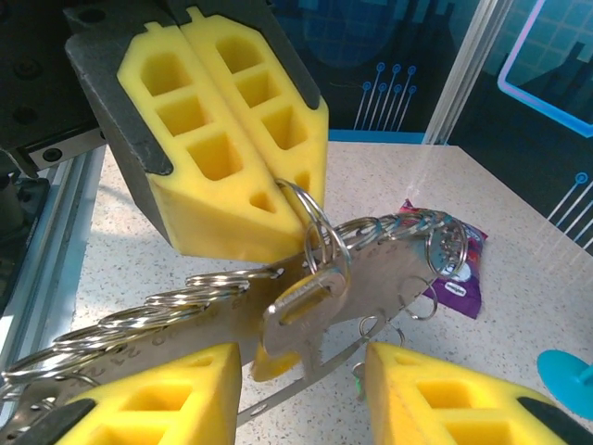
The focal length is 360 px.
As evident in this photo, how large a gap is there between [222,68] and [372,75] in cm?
70.8

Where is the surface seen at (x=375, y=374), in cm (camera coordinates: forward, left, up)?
(8.2, -1.8, -3.4)

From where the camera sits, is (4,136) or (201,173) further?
(4,136)

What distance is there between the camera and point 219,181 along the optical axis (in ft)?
0.27

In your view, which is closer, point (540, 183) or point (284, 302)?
point (284, 302)

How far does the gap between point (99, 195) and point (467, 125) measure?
2.387ft

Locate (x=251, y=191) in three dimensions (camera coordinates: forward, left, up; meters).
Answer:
(0.083, 0.011, 0.008)

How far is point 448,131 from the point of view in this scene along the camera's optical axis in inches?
32.68

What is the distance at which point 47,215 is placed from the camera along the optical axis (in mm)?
418

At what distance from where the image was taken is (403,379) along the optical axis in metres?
0.07

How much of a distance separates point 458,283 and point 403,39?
506mm

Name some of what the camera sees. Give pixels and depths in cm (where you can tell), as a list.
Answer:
- keyring (389, 269)
- key (298, 311): 9.0 cm

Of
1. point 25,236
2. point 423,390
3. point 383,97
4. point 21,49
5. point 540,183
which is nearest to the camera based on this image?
point 423,390

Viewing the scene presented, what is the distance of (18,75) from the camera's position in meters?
0.10

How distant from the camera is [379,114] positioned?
2.586 ft

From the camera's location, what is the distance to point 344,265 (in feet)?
0.29

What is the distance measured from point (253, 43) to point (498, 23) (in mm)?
797

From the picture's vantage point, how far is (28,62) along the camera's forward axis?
0.308 ft
